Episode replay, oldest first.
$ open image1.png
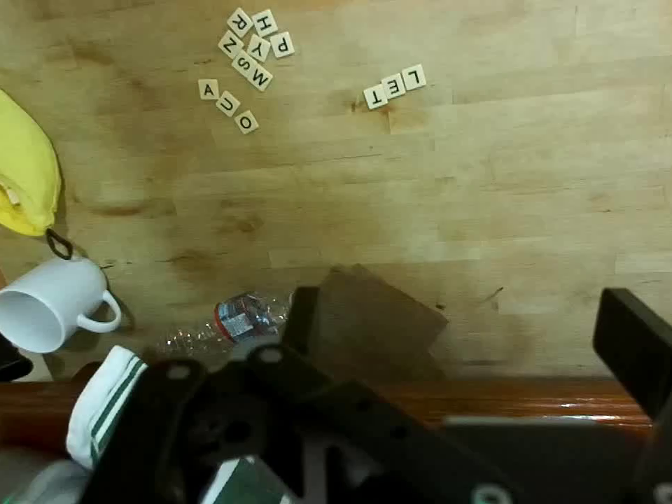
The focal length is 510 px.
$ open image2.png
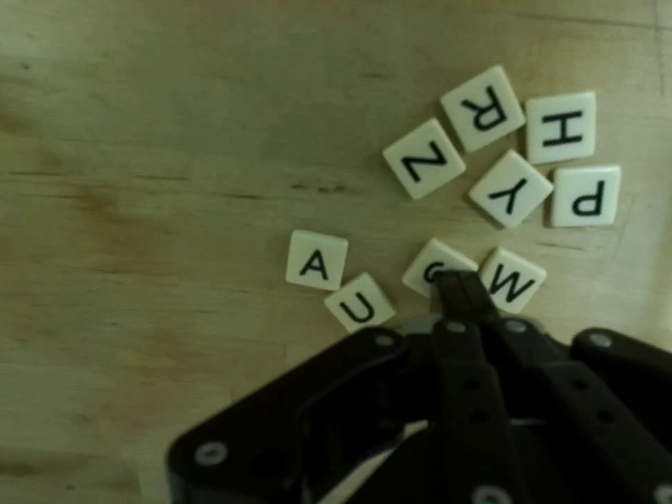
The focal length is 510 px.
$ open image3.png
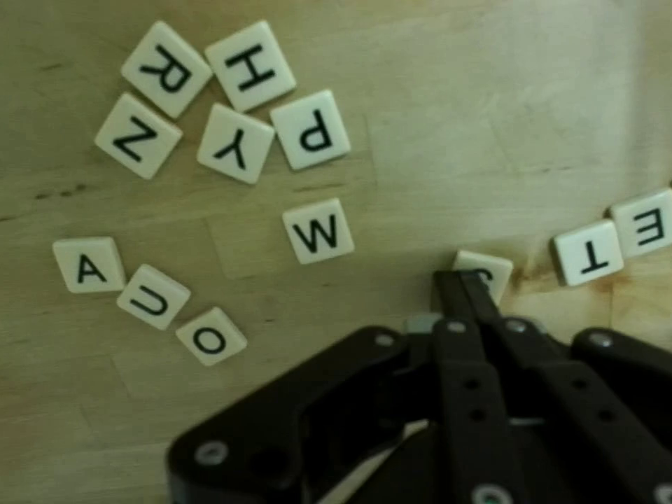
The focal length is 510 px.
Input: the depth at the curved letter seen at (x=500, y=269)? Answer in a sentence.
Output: The z-distance from the camera to the curved letter seen at (x=500, y=269) is 170mm.
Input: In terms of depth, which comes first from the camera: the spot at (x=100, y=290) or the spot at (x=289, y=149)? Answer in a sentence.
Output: Of the spot at (x=100, y=290) and the spot at (x=289, y=149), nearest the camera position is the spot at (x=289, y=149).
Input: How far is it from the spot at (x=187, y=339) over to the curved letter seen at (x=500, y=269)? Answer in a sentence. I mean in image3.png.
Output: The curved letter seen at (x=500, y=269) lies at a distance from the spot at (x=187, y=339) of about 111mm.
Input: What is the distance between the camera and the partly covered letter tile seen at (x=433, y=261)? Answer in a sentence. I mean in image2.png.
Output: From the look of it, the partly covered letter tile seen at (x=433, y=261) is 170mm from the camera.
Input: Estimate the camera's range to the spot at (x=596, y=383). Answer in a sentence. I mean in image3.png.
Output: From the look of it, the spot at (x=596, y=383) is 95mm from the camera.
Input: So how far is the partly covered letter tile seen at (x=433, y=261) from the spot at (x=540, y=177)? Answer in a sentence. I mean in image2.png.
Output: From the partly covered letter tile seen at (x=433, y=261) to the spot at (x=540, y=177) it is 43mm.
